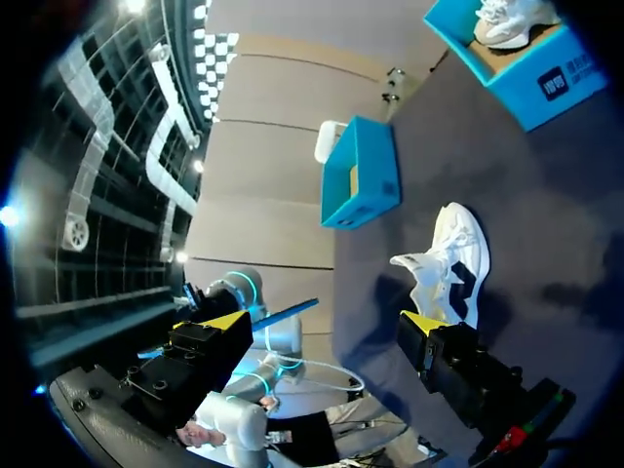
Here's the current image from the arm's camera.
[request] What depth would a depth sensor at the camera report for pixel (x=184, y=102) (mm)? Tell me briefly.
[reply] It's about 3443 mm away.
[request] What depth would a depth sensor at the camera report for pixel (x=422, y=163) (mm)? Tell me briefly.
[reply] It's about 470 mm away.
[request] What depth would a depth sensor at the camera report for pixel (x=412, y=238) (mm)? Tell me briefly.
[reply] It's about 502 mm away.
[request] What depth would a depth sensor at the camera report for pixel (x=448, y=160) (mm)? Tell me briefly.
[reply] It's about 383 mm away.
[request] What depth would a depth sensor at the camera report for pixel (x=249, y=252) (mm)? Tell me briefly.
[reply] It's about 1711 mm away.
[request] What depth would a depth sensor at the camera report for pixel (x=305, y=184) (mm)? Tell me briefly.
[reply] It's about 2025 mm away.
[request] What depth would a depth sensor at the camera report for pixel (x=385, y=261) (mm)? Tell me briefly.
[reply] Pixel (x=385, y=261) sits about 622 mm away.
[request] From pixel (x=249, y=252), how far is pixel (x=422, y=163) (mm)? Tell me briefly.
[reply] Somewhere around 1578 mm.
